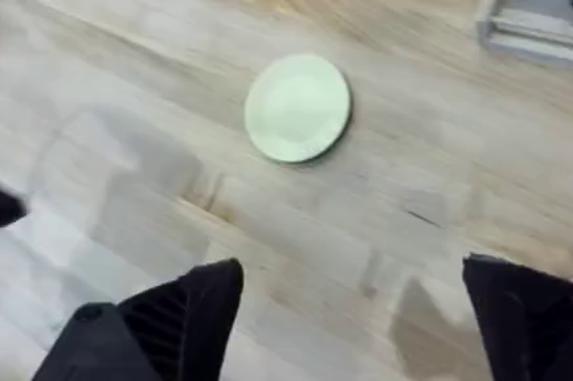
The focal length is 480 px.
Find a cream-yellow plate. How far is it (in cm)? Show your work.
Position in the image: (298, 103)
Edges: (258, 148), (336, 69)
Size in the image = √((336 − 258)² + (148 − 69)²) = 111 px
Real size ≈ 11.4 cm
Depth = focal length × real size ÷ size in the image = 480 × 11.4 ÷ 111 = 49.3 cm
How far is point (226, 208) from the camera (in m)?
0.51
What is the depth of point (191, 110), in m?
0.54
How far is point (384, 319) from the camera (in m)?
0.45
